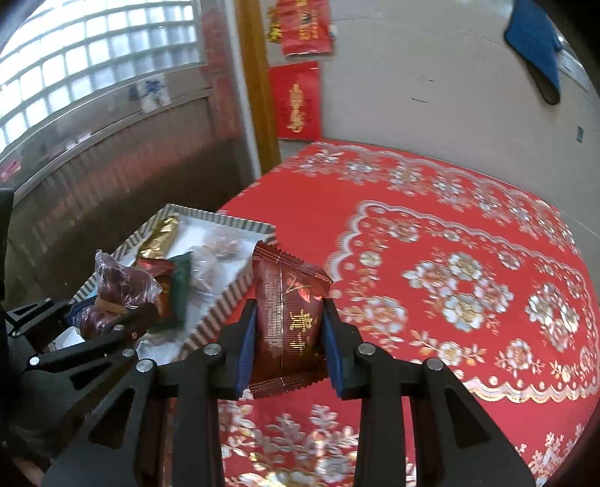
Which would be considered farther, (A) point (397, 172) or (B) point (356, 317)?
(A) point (397, 172)

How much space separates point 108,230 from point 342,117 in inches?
26.70

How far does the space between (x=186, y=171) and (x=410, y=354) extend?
60.7cm

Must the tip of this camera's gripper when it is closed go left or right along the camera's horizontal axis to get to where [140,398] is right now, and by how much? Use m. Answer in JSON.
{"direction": "left", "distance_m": 0.045}

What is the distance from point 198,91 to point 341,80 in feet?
1.277

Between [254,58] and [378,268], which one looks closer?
[378,268]

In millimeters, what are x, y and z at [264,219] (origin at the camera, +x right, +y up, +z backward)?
(-36, 42, -367)

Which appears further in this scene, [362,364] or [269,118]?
[269,118]

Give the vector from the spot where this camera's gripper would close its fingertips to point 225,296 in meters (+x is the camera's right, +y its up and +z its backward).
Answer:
(-0.064, -0.015, -0.093)

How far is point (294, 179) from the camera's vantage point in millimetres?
458

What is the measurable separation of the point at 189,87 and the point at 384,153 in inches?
20.95

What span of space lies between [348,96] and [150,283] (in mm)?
652

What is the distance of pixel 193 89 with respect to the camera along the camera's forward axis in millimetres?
455

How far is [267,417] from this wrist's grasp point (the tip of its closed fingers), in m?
0.117

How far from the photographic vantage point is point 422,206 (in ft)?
1.161

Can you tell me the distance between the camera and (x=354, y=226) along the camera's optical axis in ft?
1.091

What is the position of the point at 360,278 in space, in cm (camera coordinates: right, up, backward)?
(8.5, -3.8, -26.2)

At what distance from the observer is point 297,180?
1.500ft

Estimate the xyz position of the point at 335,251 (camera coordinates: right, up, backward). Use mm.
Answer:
(62, -8, -298)

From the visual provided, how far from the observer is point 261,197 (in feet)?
1.374

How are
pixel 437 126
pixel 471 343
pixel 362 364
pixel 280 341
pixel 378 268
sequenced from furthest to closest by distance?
pixel 437 126 > pixel 378 268 > pixel 471 343 > pixel 280 341 > pixel 362 364

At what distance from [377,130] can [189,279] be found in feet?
1.997

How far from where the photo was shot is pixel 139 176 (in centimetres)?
43.0

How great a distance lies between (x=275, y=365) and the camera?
0.302 ft

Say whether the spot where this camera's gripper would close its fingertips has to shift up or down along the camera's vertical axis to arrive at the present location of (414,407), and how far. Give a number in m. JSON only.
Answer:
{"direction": "down", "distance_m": 0.020}

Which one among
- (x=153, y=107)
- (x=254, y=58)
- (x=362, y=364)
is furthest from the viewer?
(x=254, y=58)

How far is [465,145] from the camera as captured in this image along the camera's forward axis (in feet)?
1.450
